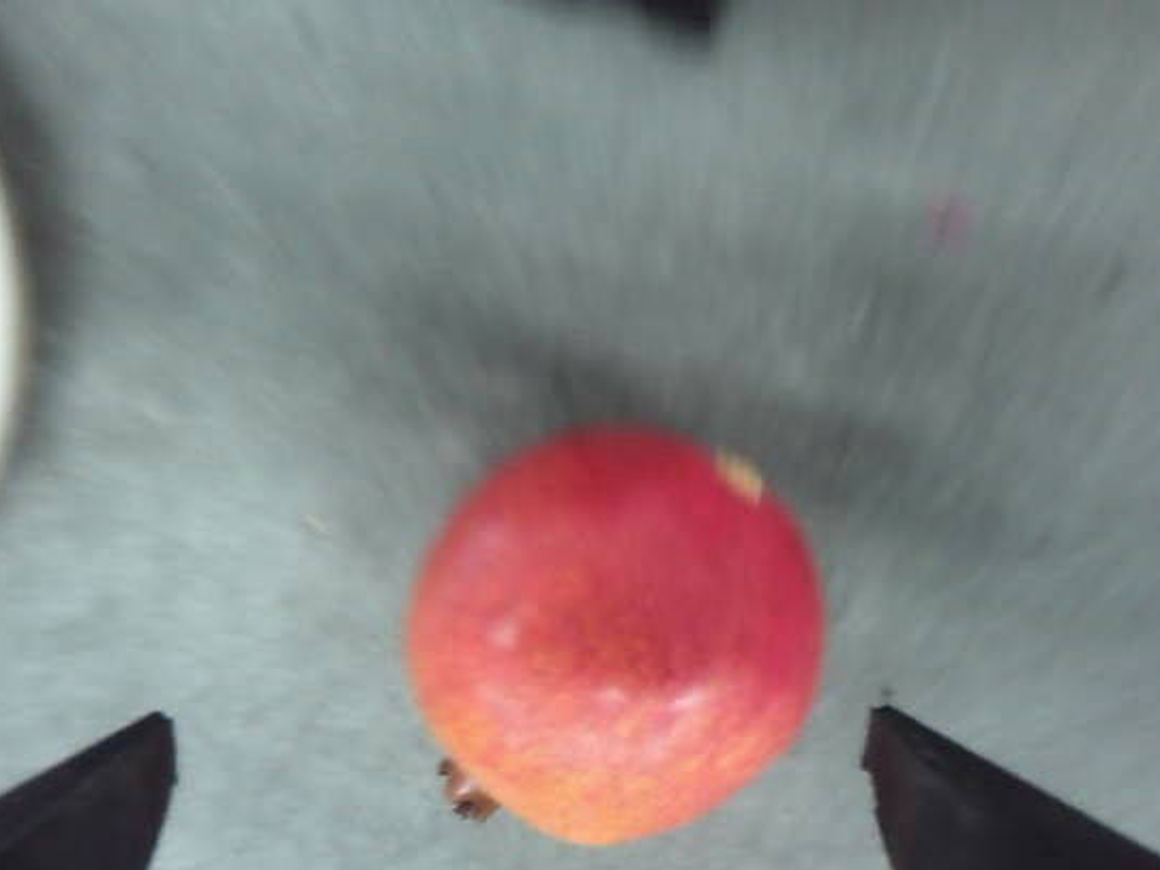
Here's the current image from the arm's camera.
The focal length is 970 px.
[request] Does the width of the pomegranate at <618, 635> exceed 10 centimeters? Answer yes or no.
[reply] no
